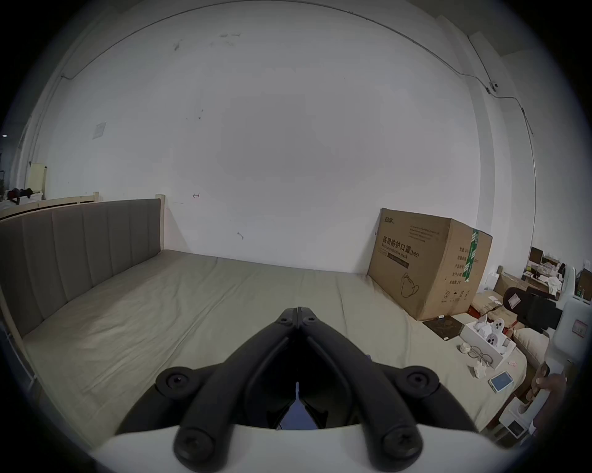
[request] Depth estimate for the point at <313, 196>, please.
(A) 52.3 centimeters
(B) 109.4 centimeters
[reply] B
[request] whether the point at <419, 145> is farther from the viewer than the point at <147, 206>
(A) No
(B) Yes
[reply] B
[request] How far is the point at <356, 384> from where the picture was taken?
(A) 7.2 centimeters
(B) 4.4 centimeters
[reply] B
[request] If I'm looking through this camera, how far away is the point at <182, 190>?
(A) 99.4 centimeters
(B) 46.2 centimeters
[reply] A
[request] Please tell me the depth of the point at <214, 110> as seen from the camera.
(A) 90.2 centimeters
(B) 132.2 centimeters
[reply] A
